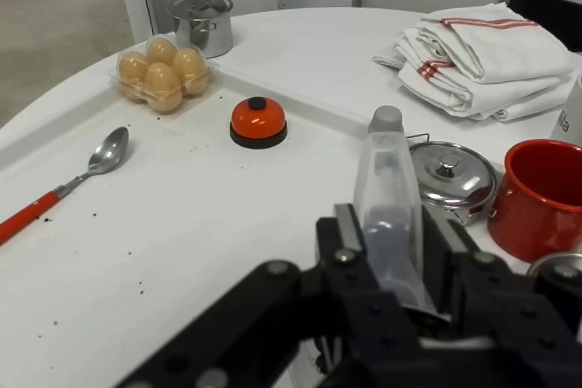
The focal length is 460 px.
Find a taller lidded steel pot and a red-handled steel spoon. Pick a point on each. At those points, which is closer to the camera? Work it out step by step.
Taller lidded steel pot: pixel (209, 33), depth ~ 68.7 cm
Red-handled steel spoon: pixel (62, 191), depth ~ 48.6 cm
Comparison: 48.6 < 68.7
Answer: red-handled steel spoon
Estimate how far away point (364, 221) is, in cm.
17.0
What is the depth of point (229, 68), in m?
0.644
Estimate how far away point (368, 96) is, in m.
0.631
